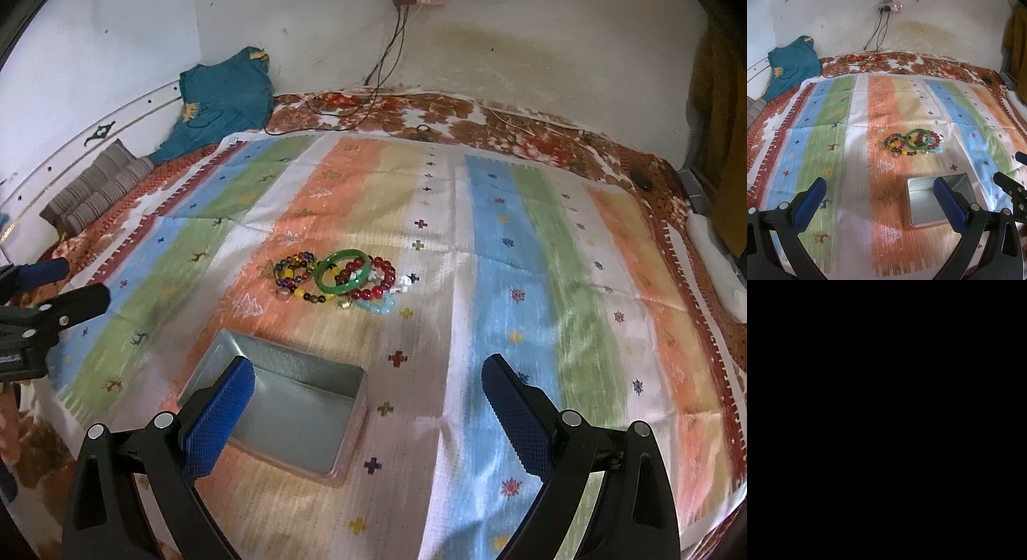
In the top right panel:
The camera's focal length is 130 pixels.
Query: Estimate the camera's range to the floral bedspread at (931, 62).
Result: 810 mm
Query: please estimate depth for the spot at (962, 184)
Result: 251 mm
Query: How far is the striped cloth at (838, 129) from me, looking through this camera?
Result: 389 mm
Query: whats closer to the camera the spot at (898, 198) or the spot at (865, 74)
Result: the spot at (898, 198)
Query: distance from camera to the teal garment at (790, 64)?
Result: 611 mm
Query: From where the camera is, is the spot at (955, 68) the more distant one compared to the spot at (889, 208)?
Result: yes
